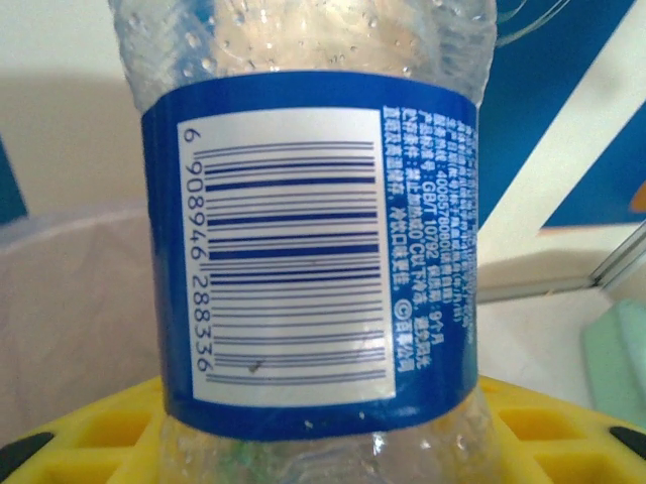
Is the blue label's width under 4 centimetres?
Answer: No.
